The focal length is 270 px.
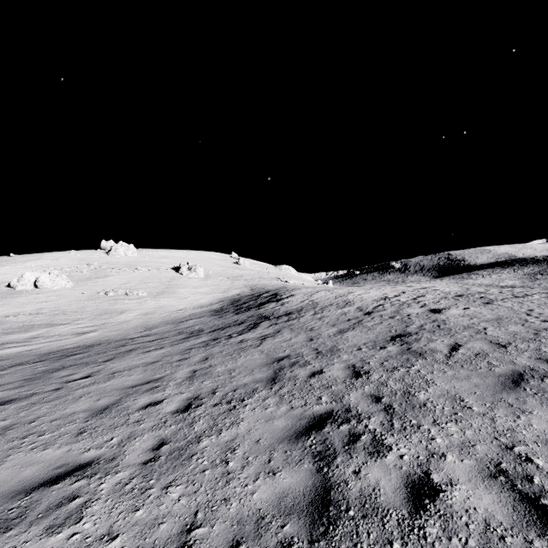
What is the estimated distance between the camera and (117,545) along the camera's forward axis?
9.75 ft

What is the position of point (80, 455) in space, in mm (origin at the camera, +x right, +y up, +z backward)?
(-3346, -3139, -4727)

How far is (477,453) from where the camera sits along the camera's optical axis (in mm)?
3617

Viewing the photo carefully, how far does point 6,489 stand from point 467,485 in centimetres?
627

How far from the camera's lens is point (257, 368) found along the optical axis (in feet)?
27.3

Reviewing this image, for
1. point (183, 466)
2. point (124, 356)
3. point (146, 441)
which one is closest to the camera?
point (183, 466)

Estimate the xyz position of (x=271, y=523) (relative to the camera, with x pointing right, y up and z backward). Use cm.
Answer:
(-3, -272, -298)

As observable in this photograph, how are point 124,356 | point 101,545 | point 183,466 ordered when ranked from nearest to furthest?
point 101,545 < point 183,466 < point 124,356

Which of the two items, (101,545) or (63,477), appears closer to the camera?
(101,545)

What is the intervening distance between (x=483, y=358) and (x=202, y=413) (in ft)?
22.1

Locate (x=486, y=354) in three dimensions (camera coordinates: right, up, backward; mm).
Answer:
(5324, -2025, -6855)

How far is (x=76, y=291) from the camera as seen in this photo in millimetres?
40281

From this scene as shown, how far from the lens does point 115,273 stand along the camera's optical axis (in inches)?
2080

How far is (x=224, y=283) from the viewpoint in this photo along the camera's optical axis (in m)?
54.7

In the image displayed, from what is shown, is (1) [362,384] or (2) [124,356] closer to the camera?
(1) [362,384]

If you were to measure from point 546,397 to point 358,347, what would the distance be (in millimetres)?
4766

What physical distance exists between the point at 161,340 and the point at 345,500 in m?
14.4

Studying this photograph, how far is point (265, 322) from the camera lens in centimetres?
1656

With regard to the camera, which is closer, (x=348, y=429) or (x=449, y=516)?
(x=449, y=516)

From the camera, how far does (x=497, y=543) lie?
8.11 ft

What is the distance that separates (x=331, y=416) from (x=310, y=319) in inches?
406

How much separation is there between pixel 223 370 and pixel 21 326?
27.6 meters

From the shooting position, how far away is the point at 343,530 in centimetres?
279
